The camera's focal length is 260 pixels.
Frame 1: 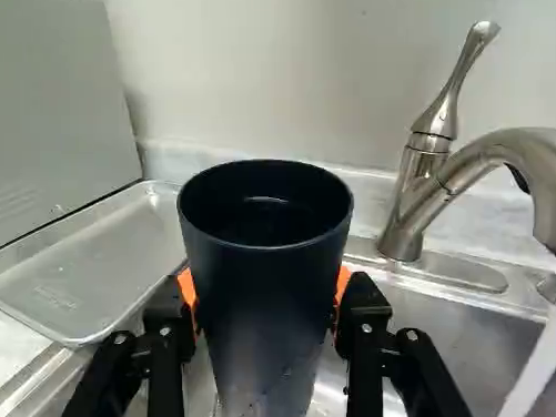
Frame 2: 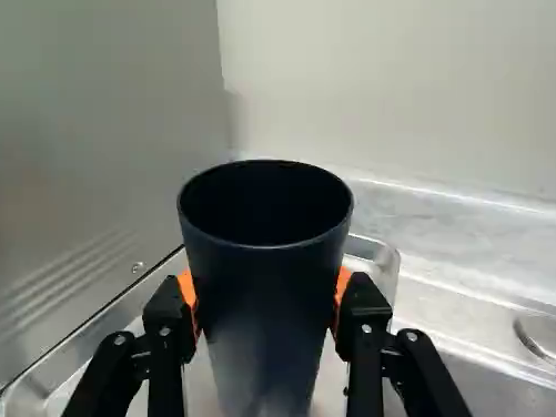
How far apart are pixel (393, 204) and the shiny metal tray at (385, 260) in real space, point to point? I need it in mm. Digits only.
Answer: 70
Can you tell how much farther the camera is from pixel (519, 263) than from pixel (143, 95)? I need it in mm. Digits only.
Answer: 79
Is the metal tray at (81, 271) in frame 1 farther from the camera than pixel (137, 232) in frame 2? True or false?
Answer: true
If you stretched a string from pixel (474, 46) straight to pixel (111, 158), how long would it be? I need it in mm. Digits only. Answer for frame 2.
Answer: 349
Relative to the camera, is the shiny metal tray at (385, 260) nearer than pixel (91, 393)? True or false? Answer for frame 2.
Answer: false
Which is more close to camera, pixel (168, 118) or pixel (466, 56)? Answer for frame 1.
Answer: pixel (466, 56)
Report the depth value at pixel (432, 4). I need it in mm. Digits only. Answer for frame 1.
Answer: 336
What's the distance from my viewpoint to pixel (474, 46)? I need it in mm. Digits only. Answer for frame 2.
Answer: 266
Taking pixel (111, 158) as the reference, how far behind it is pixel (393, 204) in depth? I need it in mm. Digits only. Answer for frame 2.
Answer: 128
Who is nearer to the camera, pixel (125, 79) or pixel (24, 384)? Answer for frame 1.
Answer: pixel (24, 384)
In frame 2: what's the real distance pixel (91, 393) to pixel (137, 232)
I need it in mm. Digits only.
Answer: 181
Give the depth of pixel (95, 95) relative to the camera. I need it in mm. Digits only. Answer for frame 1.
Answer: 404
